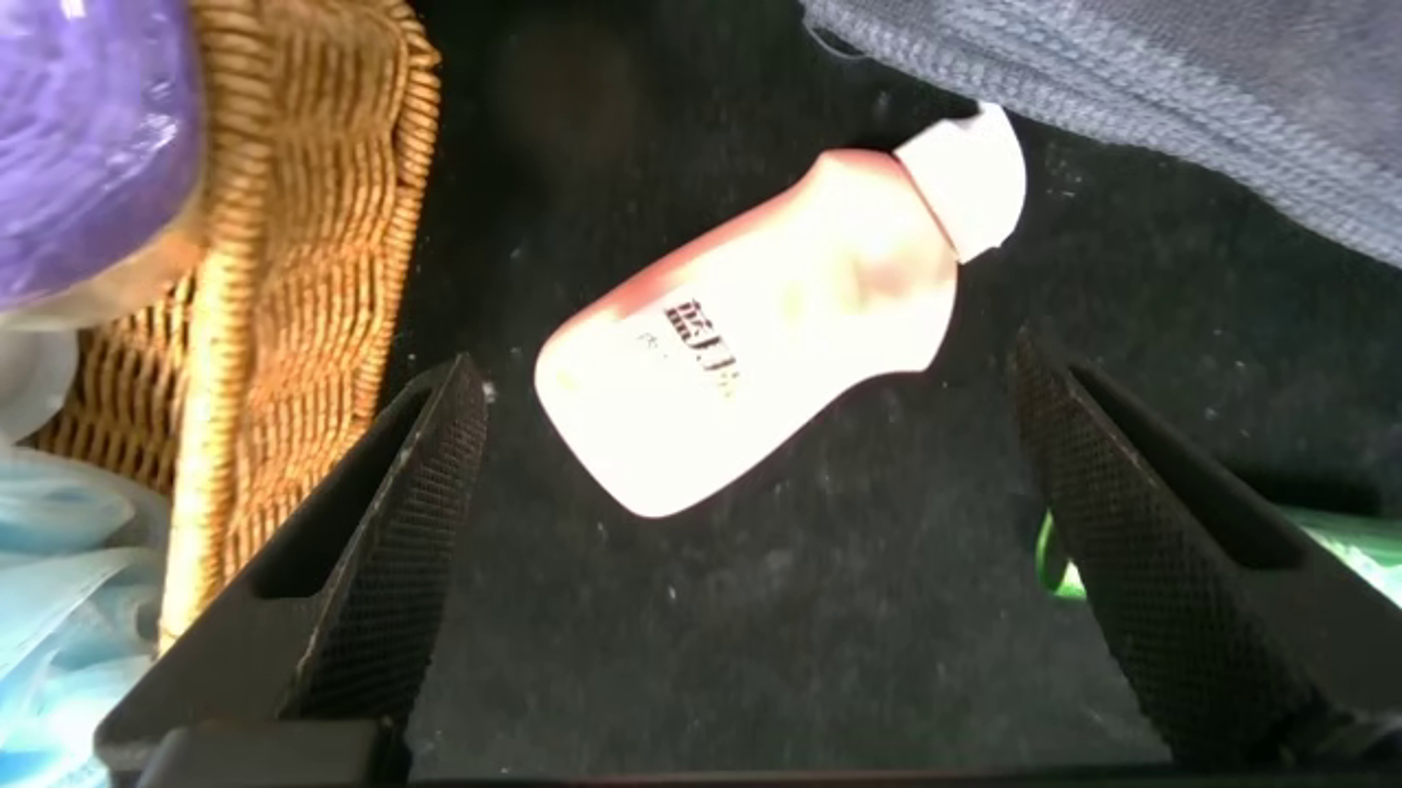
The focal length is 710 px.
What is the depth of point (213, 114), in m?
0.108
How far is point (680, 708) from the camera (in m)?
0.221
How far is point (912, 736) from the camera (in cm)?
21.1
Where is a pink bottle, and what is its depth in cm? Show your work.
Pixel: (754, 329)
Edges: (575, 454), (1024, 165)
Size in the image = sqrt((1024 - 575)**2 + (454 - 165)**2) = 534 px
True size ~ 11.3 cm
Depth = focal length * true size / size in the image = 710 * 11.3 / 534 = 15.0 cm
